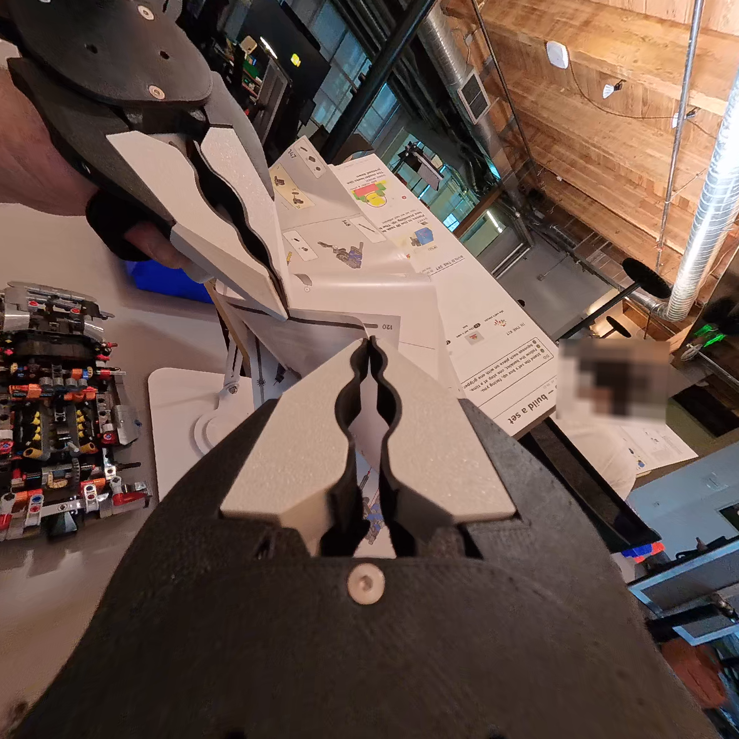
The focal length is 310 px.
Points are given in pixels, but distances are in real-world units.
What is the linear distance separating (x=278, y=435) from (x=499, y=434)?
5.9 cm

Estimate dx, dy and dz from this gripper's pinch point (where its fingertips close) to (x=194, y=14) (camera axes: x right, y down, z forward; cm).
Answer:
(-236.5, -479.0, 404.8)

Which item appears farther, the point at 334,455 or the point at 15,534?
the point at 15,534

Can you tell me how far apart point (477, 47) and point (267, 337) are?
694.9 cm

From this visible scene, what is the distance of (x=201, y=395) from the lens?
17.16 inches

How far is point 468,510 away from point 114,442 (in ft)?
1.19

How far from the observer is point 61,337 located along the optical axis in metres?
0.33

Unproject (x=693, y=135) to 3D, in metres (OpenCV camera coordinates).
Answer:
(3.310, -2.387, 3.165)

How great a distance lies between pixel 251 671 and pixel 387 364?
85mm

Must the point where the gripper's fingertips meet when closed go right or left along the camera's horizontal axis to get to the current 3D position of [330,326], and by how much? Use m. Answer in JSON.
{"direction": "left", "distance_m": 0.021}

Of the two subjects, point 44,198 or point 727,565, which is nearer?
point 44,198

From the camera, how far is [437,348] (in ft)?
1.01

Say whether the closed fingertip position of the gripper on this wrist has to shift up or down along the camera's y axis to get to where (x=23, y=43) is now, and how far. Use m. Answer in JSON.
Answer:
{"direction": "up", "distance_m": 0.109}

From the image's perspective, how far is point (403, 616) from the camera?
0.151 feet

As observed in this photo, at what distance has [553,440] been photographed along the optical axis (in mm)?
854

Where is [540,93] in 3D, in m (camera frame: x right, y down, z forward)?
(2.456, -3.964, 4.450)

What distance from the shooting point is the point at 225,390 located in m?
0.46

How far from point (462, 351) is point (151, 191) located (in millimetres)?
291

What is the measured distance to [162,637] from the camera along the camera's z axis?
0.04 m

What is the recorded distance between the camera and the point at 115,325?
0.42 m

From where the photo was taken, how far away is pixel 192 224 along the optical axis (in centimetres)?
14.2

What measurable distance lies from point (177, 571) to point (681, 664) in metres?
4.28

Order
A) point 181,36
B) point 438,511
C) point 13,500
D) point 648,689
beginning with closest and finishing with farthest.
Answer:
point 648,689 → point 438,511 → point 181,36 → point 13,500

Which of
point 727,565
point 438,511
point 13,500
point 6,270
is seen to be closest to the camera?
point 438,511

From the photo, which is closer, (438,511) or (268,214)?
(438,511)

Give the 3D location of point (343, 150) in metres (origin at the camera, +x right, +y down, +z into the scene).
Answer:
(-0.228, -1.946, 2.758)

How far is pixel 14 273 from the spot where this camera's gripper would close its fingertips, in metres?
0.49
